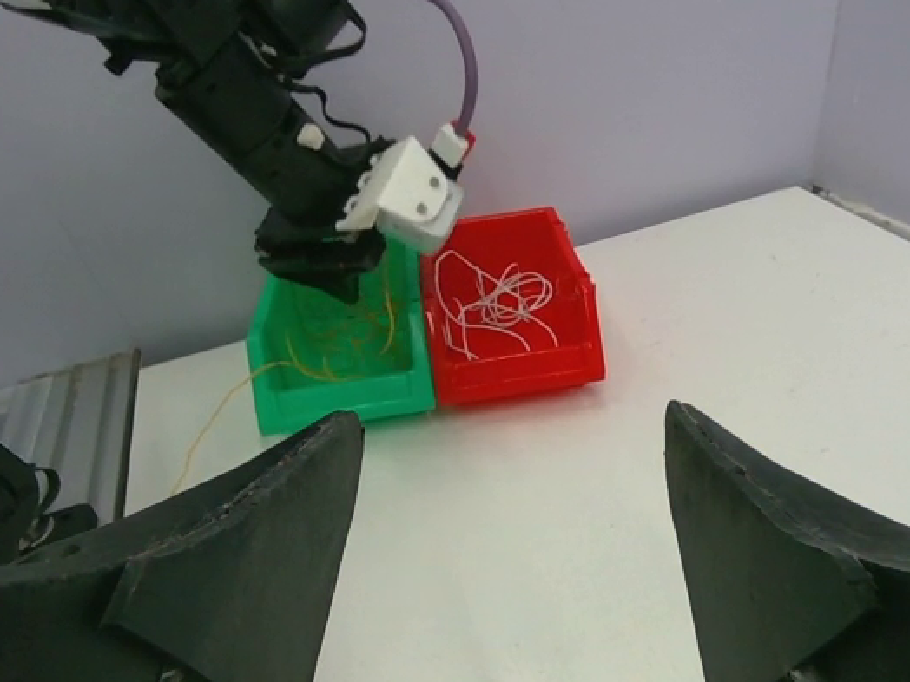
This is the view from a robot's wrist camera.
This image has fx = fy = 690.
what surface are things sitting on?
A plain white tabletop next to a pale greyish wall.
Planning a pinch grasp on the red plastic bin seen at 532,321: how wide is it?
Approximately 11.9 cm.
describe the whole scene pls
Two open bins, one green and one red, sit side by side on a white surface near a plain pale wall, with yellowish strands in the green one and tangled white cord in the red one. A black robotic arm with a white end piece and a purple cable hangs over the bins, and one yellow strand trails out over the edge of the green bin. Two dark gripper fingers frame the bottom of the view, and a ribbed grey metal piece is at the left.
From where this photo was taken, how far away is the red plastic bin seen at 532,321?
56.1 cm from the camera.
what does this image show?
A wrist or gripper camera view of a white table with a green bin and a red bin holding thin cords or strands, and a black robotic arm reaching over them.
